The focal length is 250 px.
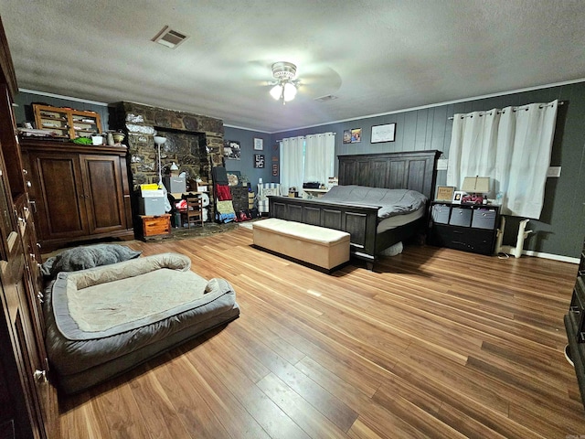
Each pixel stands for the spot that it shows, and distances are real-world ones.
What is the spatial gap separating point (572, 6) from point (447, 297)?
246 cm

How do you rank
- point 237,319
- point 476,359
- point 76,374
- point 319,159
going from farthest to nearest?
point 319,159 → point 237,319 → point 476,359 → point 76,374

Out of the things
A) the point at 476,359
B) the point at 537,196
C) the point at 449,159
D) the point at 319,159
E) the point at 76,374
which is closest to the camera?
the point at 76,374

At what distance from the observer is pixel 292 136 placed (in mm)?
6785

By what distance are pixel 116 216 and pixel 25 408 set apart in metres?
4.38

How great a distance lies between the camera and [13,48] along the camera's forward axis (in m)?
2.47

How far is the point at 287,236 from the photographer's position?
3439mm

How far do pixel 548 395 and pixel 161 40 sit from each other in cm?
389

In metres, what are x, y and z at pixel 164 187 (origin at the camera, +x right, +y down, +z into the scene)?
(-2.58, -0.65, 4.98)

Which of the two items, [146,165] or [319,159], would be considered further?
[319,159]

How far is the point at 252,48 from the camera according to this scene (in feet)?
8.08

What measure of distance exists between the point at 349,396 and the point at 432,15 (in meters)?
2.74

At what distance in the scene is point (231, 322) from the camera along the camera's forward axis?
6.79 ft

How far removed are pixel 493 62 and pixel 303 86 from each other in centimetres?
220

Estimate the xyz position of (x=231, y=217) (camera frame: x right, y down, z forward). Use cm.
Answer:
(-150, -6, 610)

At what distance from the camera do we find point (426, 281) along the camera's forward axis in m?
2.86

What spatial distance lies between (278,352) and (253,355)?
0.17m

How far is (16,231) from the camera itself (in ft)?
3.95

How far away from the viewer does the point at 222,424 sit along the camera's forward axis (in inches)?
48.3

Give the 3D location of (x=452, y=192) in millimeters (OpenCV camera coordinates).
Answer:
(2723, -458, 4203)

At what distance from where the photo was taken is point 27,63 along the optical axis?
2.83 m

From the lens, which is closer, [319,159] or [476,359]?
[476,359]

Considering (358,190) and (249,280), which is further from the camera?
(358,190)
